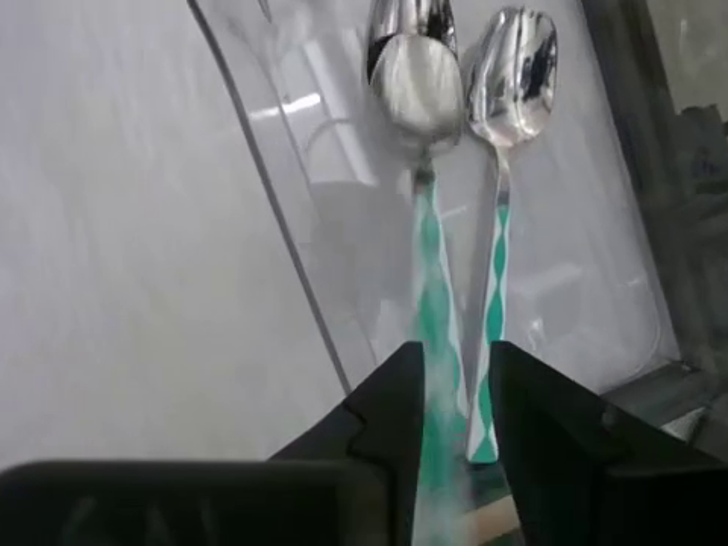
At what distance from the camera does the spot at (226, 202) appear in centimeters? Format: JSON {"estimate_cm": 22.3}
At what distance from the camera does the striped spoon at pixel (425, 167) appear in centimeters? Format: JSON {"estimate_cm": 21.8}
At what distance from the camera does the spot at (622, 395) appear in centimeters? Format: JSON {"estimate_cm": 23.1}
